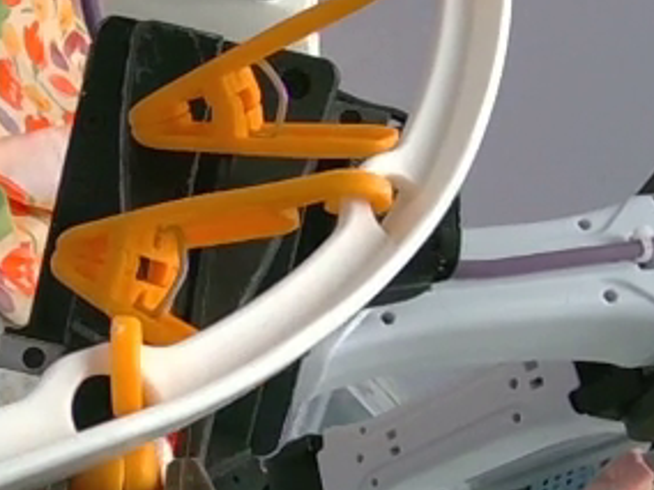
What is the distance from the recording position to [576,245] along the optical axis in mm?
440

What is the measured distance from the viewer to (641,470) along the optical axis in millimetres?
1028

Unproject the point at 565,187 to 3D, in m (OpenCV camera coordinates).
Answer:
(0.192, -0.045, 0.890)

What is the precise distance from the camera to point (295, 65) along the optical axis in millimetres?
242

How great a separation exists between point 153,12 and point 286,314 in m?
0.143

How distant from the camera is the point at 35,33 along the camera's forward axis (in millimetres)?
806

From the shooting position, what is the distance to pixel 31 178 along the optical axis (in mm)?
748

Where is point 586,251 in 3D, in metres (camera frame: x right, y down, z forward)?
(0.103, 0.004, 0.438)

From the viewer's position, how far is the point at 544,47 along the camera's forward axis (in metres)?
0.828

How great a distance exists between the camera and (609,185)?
881mm

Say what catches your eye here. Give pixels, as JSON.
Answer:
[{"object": "smooth white plastic oval hanger", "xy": [302, 297]}]

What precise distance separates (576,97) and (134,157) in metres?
0.669

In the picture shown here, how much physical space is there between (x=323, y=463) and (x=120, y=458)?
52.9cm

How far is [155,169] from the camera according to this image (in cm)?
22.5

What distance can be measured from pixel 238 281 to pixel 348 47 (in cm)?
66.4
